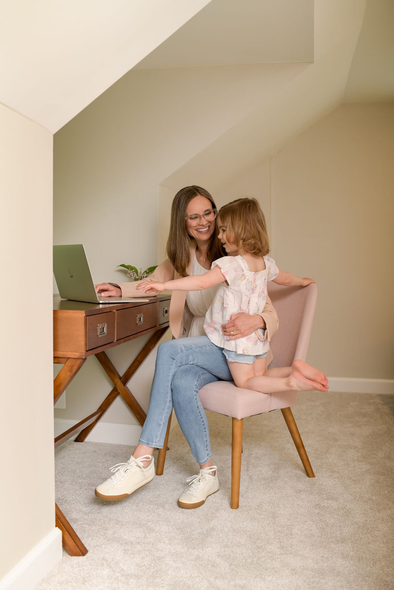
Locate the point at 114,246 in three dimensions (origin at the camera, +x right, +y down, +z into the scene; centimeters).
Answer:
(-47, -28, 272)

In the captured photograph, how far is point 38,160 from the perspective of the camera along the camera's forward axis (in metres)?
1.40

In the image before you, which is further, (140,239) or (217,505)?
(140,239)

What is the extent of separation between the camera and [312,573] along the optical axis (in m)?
1.45

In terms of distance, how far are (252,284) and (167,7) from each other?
1.09 meters

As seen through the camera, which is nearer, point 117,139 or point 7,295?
point 7,295

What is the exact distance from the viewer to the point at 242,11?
2082mm

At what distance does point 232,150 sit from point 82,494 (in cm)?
215

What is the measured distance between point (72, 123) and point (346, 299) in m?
2.43

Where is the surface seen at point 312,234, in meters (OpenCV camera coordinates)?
(0.94, -0.49, 3.82)

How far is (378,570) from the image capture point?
1.47 meters

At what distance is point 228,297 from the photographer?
205 cm

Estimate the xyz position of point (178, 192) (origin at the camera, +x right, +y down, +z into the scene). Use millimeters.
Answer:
(-93, -516, 2381)

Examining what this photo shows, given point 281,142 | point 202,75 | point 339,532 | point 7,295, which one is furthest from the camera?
point 281,142

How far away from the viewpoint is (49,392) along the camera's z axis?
150 centimetres

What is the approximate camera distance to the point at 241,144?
303cm

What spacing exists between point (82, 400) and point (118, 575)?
143 centimetres

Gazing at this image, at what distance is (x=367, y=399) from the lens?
3.57 m

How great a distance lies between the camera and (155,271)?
2.41 meters

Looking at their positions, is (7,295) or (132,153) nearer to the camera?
(7,295)

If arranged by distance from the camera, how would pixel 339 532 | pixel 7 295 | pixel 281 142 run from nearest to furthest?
pixel 7 295, pixel 339 532, pixel 281 142

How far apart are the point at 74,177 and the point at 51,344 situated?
1497mm

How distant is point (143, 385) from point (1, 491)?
1.48 meters
